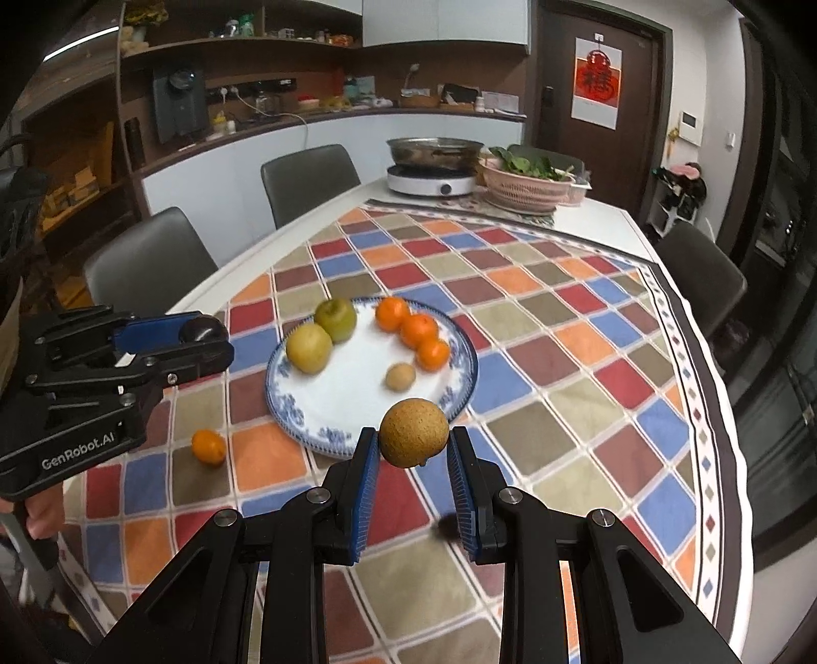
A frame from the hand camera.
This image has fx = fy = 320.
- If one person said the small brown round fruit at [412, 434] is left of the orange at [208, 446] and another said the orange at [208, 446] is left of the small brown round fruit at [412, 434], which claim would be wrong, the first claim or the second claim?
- The first claim.
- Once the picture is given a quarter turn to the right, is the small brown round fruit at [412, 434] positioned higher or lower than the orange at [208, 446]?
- Lower.
